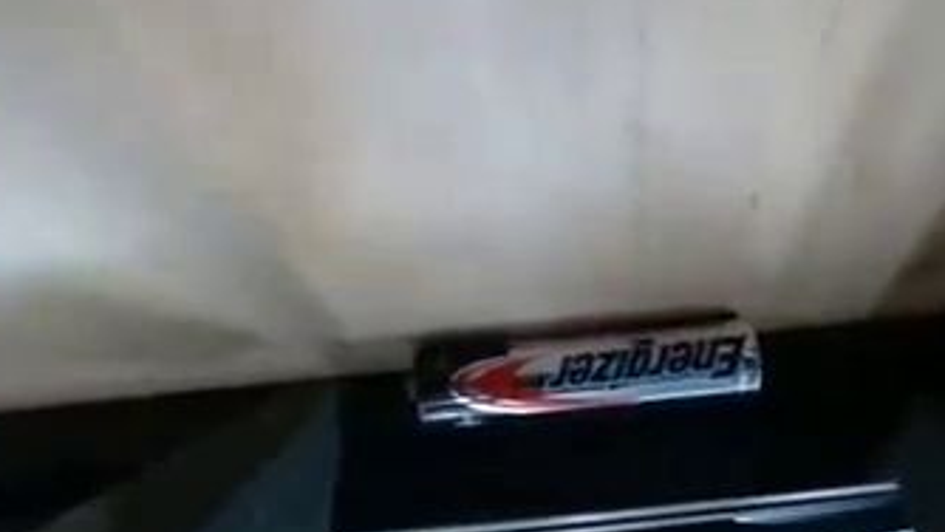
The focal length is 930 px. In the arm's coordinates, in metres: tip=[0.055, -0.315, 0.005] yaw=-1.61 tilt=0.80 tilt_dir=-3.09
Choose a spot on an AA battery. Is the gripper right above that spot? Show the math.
AA battery: pixel (587, 369)
Where the gripper would land: (630, 373)
Gap right in the image ≈ -0.005 m
Gap up in the image ≈ -0.001 m
Image right, in the arm's axes = (cos(yaw), sin(yaw)) = (cos(-1.61), sin(-1.61)) = (-0.039, -0.999)
Image up, in the arm's axes = (-sin(yaw), cos(yaw)) = (0.999, -0.039)
Move = gap right · image right + gap up · image up = -0.005 · (-0.039, -0.999) + (-0.001) · (0.999, -0.039) = (-0.001, 0.005) m
Target = tip + move = (0.055, -0.315) + (-0.001, 0.005) = (0.054, -0.310) m
Length of the move = √((-0.001)² + 0.005²) = 0.005 m
Lined up (within 0.02 m)? 0.005 < 0.02, so yes
